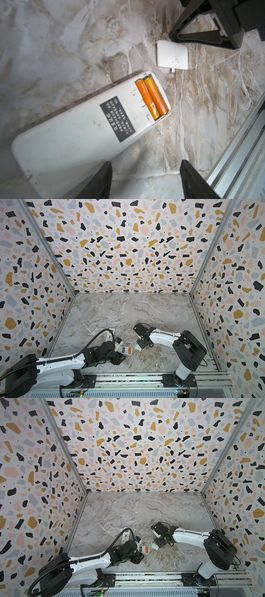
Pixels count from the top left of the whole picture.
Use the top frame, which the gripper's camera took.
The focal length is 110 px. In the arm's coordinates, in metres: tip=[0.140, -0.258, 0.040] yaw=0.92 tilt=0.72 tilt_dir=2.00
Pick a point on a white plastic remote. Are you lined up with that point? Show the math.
White plastic remote: at (75, 137)
Spot straight below the gripper: (133, 158)
Gap right in the picture ≈ -0.054 m
Gap up in the picture ≈ 0.025 m
Picture right, in the arm's axes = (cos(yaw), sin(yaw)) = (cos(0.92), sin(0.92)) = (0.606, 0.796)
Picture up, in the arm's axes = (-sin(yaw), cos(yaw)) = (-0.796, 0.606)
Move = gap right * picture right + gap up * picture up = -0.054 * (0.606, 0.796) + 0.025 * (-0.796, 0.606) = (-0.053, -0.028) m
Target = tip + move = (0.140, -0.258) + (-0.053, -0.028) = (0.087, -0.286) m
Length of the move = sqrt((-0.053)^2 + (-0.028)^2) = 0.060 m
Lined up (within 0.02 m)? 0.060 >= 0.02, so no
